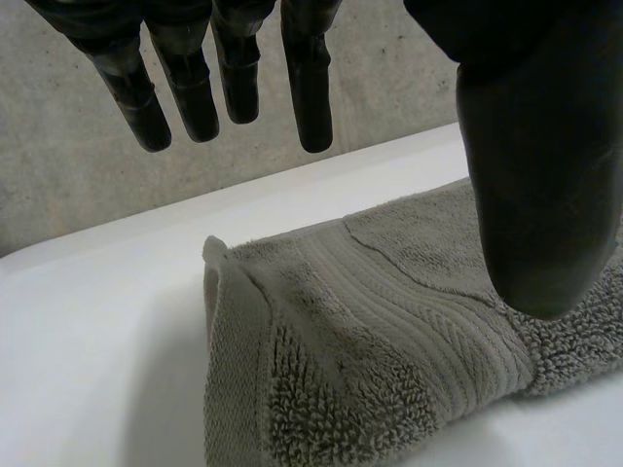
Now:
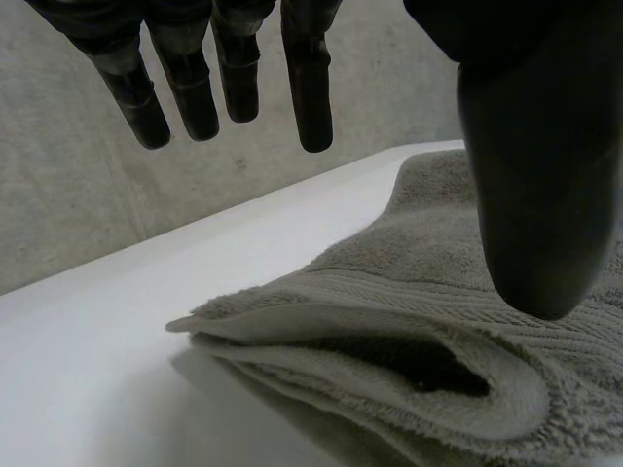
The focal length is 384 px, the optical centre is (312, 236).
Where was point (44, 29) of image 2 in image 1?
out of view
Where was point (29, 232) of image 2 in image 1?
[262, 132]
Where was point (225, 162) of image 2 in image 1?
[428, 83]
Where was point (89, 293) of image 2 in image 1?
[321, 184]
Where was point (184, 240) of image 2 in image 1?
[392, 153]
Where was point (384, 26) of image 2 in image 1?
out of view
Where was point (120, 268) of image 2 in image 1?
[339, 169]
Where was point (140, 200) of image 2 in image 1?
[348, 114]
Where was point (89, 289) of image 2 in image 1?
[319, 182]
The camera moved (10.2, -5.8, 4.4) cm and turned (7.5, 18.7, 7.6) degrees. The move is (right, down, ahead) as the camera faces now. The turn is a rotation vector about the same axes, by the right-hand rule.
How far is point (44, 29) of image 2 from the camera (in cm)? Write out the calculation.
In image 1: out of view, so can't triangulate
Estimated depth ≈ 51.2 cm
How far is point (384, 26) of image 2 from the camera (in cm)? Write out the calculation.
In image 1: out of view, so can't triangulate
Estimated depth ≈ 90.9 cm
